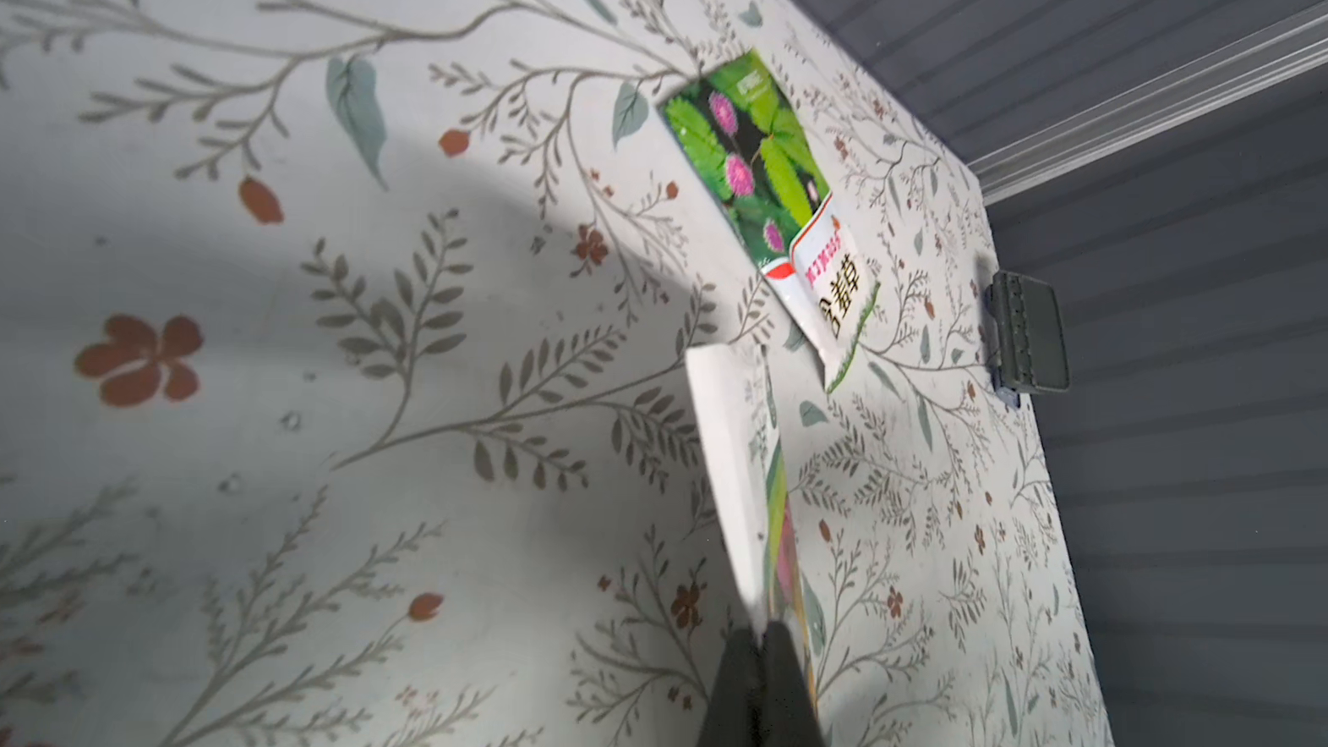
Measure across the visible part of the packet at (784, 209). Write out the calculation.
Physical size ~ 14.6 cm
Edges: (706, 75), (858, 337)
Size in pixels = sqrt((858 - 706)**2 + (337 - 75)**2) = 303 px
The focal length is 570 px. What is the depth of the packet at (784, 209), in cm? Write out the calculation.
Depth = focal length * physical size / size in pixels = 570 * 14.6 / 303 = 27.5 cm
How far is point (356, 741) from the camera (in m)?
0.113
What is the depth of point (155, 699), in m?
0.095
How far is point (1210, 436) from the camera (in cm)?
51.7
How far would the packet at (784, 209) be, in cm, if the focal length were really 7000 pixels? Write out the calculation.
Depth = focal length * physical size / size in pixels = 7000 * 14.6 / 303 = 337.3 cm
